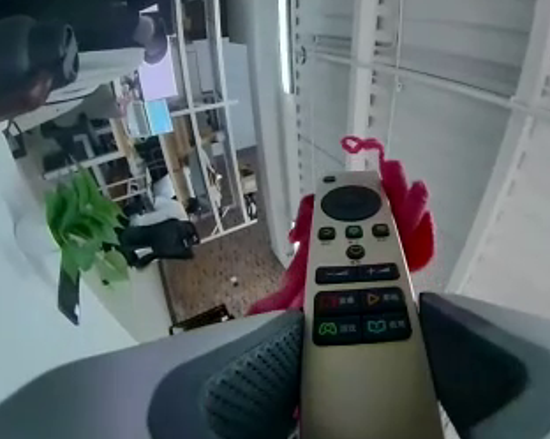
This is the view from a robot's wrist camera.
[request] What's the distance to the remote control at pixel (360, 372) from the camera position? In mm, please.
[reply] 95 millimetres
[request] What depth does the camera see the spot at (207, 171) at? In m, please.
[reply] 3.544 metres
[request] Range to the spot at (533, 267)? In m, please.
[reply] 1.394 metres
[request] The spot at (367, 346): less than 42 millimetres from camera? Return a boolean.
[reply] false
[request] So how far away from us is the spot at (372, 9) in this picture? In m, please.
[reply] 1.666 metres
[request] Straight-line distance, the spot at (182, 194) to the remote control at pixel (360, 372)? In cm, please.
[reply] 352.9 centimetres
